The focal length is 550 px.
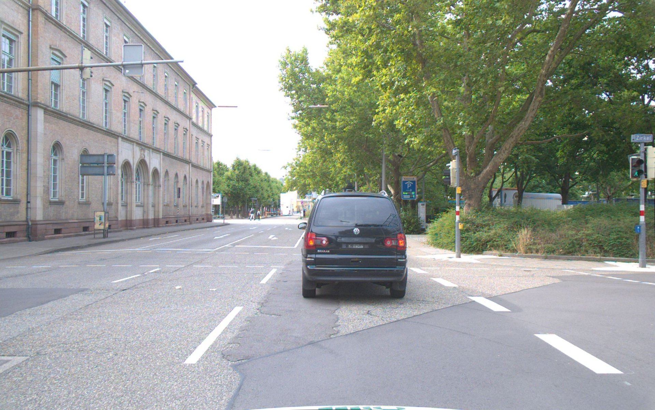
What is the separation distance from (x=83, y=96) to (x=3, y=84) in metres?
7.69

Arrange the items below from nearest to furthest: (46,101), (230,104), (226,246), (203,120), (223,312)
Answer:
1. (223,312)
2. (226,246)
3. (46,101)
4. (230,104)
5. (203,120)

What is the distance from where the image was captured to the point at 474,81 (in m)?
19.3

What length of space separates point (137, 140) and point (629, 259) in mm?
32492

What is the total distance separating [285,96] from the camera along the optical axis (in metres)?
39.9

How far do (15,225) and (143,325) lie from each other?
784 inches

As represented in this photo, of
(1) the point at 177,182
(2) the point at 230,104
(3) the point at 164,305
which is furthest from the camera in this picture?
(1) the point at 177,182

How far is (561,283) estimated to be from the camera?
11357 mm

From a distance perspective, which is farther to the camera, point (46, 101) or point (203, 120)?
point (203, 120)

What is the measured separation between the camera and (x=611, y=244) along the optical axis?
1671cm

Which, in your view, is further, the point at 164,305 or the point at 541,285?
the point at 541,285

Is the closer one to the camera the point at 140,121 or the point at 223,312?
the point at 223,312

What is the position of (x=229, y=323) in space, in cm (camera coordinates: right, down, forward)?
(-136, 152, 727)

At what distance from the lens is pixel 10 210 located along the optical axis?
918 inches

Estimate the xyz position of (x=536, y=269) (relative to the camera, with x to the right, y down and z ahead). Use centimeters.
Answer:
(556, 175, 1506)

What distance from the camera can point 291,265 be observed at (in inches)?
599

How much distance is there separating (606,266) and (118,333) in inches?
532

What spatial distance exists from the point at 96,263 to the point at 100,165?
48.0ft

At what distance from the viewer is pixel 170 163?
4742 cm

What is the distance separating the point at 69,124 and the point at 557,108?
23.2m

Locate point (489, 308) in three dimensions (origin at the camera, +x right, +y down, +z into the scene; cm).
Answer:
(234, 152, 823)

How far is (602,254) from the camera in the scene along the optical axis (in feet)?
55.1

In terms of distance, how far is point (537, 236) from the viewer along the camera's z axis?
18.3 m
